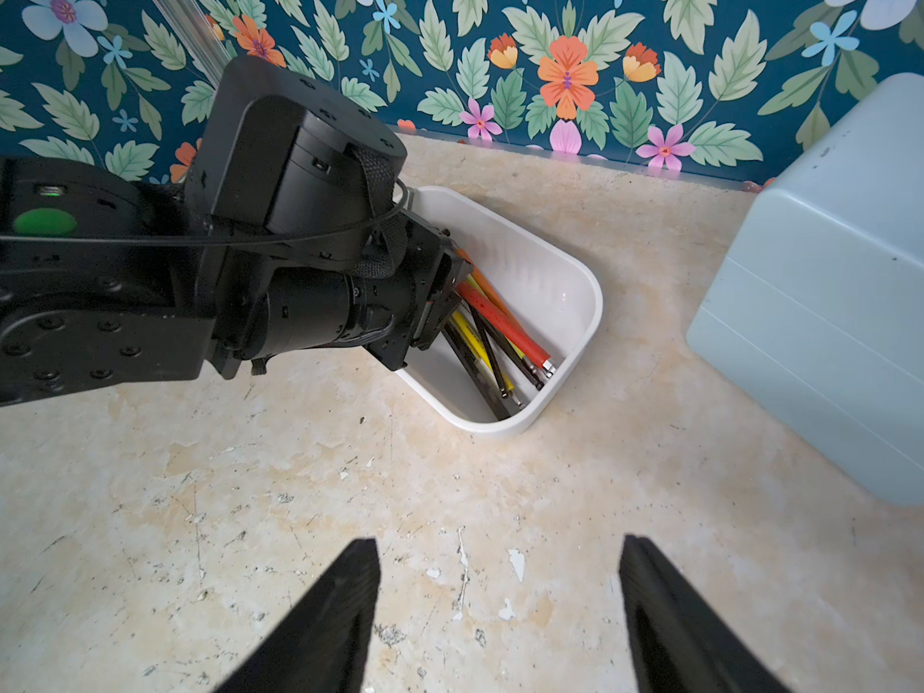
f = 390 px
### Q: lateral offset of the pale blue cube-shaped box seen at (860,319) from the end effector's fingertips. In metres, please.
Right: 0.200m

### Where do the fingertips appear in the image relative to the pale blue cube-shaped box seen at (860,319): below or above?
Below

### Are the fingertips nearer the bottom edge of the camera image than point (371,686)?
No

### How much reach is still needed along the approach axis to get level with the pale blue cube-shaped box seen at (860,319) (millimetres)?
About 128mm

